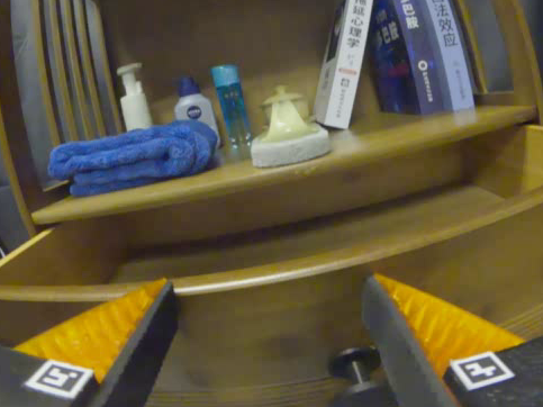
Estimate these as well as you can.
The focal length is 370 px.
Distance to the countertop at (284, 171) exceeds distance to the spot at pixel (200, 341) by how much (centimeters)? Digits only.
14.7

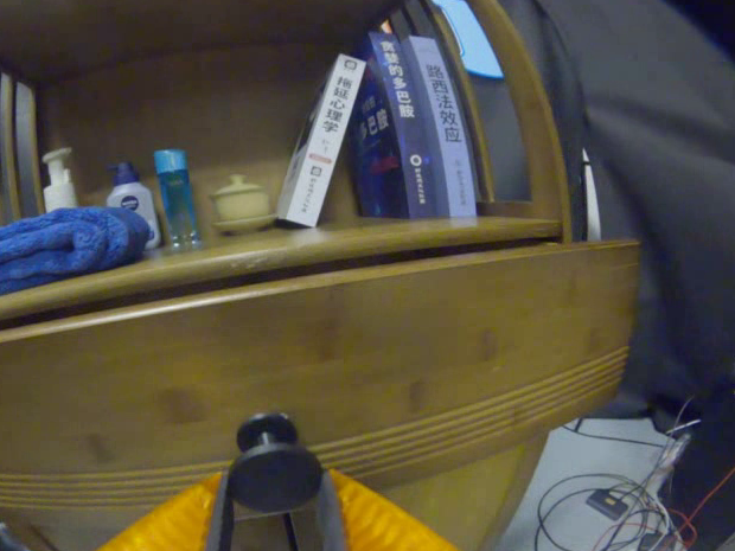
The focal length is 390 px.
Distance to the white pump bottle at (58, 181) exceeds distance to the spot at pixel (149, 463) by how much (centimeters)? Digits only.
23.7

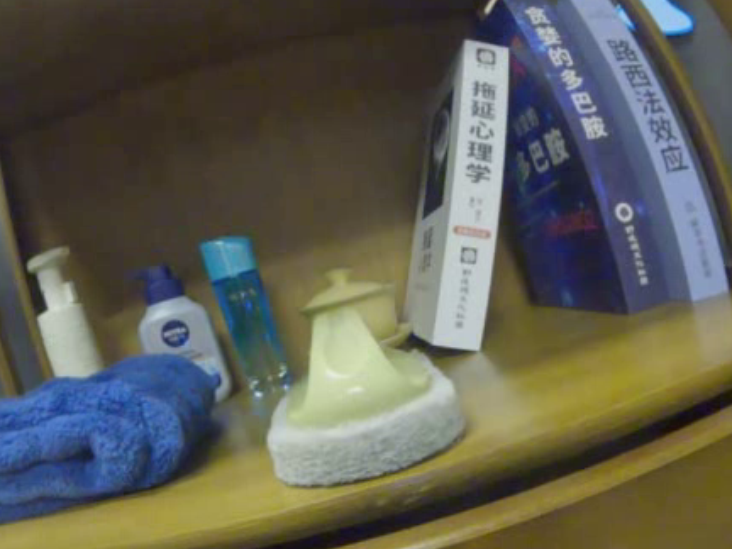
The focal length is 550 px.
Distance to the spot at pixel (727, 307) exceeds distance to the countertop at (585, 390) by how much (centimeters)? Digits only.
6.3

